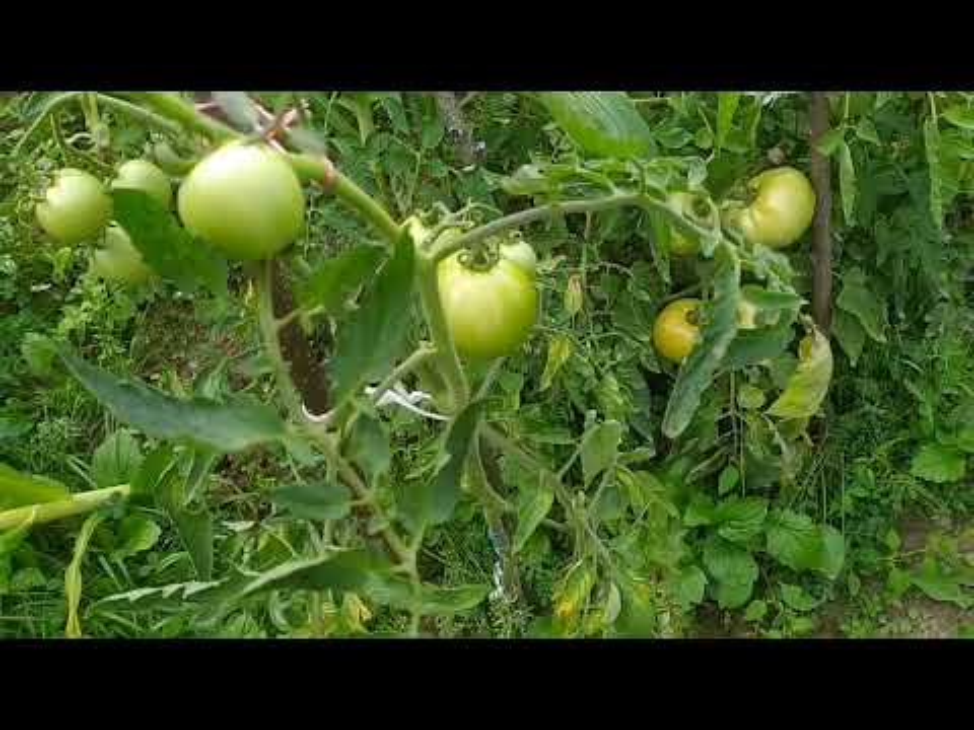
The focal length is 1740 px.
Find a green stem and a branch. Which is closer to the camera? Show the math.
Green stem: pixel (563, 211), depth ≈ 104.6 cm
Branch: pixel (820, 217), depth ≈ 183.1 cm
Compare the depths: 104.6 < 183.1
Closer to the camera: green stem
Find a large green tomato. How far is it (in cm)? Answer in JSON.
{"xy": [244, 201], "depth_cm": 92.6}
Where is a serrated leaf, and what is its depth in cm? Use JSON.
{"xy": [181, 412], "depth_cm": 91.7}
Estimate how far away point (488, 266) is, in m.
1.108
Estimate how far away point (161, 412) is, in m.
0.911
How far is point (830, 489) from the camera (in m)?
2.105
